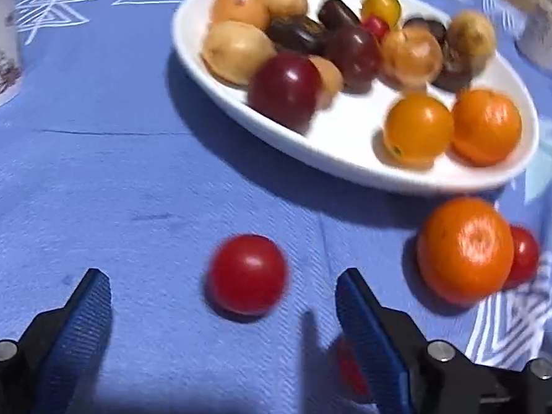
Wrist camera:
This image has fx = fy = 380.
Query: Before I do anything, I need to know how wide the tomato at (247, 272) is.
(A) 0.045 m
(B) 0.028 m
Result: B
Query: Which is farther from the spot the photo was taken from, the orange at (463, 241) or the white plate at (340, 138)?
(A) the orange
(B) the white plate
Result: B
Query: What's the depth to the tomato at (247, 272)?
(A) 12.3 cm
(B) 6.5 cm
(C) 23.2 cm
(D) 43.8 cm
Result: A
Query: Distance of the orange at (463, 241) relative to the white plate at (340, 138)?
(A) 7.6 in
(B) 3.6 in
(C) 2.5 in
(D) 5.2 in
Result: B
